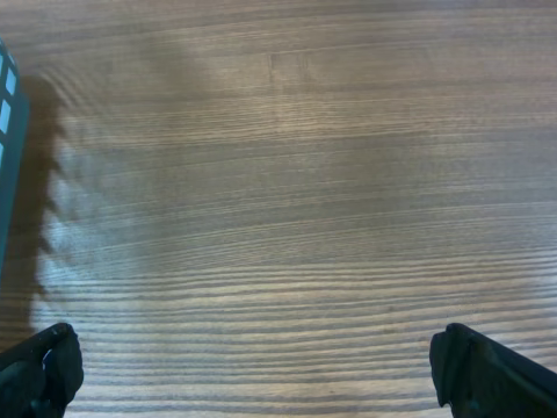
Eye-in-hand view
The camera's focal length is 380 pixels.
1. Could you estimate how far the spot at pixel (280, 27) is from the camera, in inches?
16.0in
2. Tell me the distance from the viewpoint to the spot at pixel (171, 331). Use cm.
30.1cm
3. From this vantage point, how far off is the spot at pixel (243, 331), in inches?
12.0in
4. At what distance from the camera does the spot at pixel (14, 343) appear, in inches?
11.3in
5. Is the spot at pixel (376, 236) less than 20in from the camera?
Yes
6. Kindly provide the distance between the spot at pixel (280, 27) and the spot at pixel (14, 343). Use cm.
38.9cm
